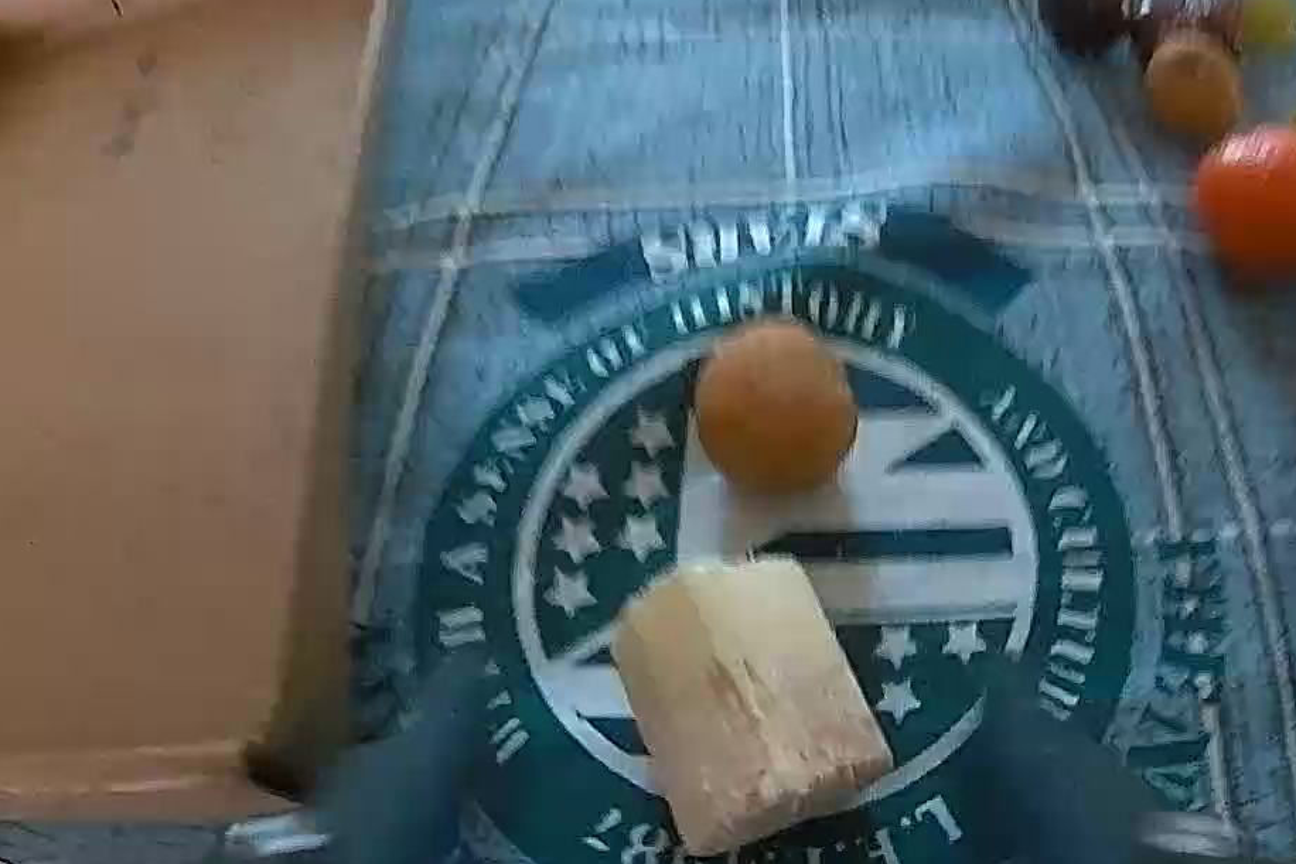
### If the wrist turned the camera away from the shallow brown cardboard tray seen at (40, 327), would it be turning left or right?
right

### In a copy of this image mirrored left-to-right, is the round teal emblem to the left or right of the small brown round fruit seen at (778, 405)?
left

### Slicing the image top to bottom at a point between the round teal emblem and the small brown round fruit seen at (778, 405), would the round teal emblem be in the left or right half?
right

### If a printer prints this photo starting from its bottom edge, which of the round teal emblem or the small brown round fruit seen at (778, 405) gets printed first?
the round teal emblem

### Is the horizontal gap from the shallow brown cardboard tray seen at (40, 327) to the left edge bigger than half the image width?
no

